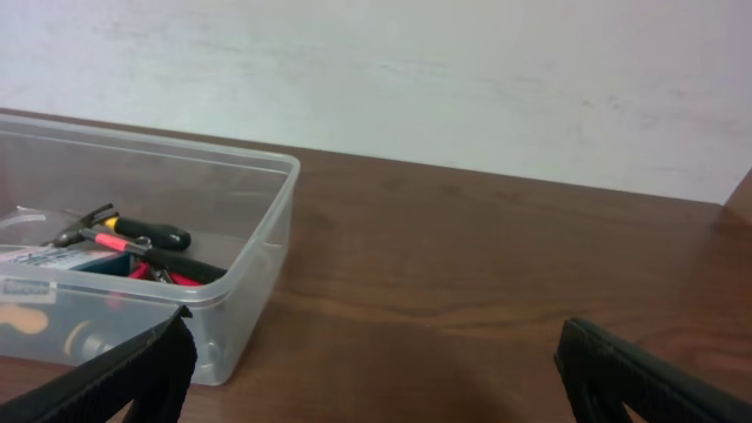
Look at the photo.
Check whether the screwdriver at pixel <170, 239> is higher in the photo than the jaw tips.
yes
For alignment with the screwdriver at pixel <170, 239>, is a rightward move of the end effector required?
no
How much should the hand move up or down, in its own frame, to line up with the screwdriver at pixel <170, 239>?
down by 10.9 cm
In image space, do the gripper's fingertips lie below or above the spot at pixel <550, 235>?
below
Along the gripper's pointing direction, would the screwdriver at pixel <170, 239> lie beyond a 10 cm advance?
yes
